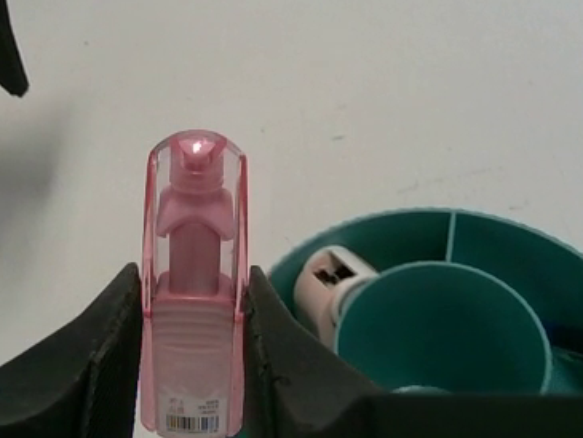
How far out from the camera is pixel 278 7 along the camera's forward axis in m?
0.54

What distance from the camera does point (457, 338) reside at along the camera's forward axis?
23.1cm

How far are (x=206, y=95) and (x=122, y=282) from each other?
0.36 metres

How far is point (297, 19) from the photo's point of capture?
20.54 inches

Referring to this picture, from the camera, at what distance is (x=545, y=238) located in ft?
0.79

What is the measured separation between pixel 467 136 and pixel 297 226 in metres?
0.12

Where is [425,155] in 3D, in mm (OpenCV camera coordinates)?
(83, -40, 405)

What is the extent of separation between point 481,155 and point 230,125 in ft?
0.56

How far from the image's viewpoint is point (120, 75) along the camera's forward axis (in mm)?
509

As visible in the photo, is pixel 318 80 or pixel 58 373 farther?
pixel 318 80

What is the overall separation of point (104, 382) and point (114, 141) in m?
0.39

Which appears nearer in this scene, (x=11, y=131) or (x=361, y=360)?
(x=361, y=360)

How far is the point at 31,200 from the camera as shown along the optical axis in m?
0.43

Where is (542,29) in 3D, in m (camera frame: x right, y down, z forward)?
(0.179, -0.137, 0.469)

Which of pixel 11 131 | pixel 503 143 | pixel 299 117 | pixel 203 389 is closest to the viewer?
pixel 203 389

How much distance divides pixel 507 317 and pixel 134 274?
126 mm

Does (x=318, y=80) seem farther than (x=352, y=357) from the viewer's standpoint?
Yes

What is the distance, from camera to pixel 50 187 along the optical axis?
43.4 centimetres

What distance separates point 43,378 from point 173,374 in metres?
0.07

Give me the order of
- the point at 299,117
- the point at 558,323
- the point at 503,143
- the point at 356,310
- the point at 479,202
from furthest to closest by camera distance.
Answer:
the point at 299,117, the point at 503,143, the point at 479,202, the point at 558,323, the point at 356,310

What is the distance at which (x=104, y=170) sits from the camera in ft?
1.44

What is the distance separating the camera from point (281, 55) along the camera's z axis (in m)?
0.49

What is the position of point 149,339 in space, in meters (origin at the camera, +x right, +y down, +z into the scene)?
(-0.033, 0.028, 0.141)
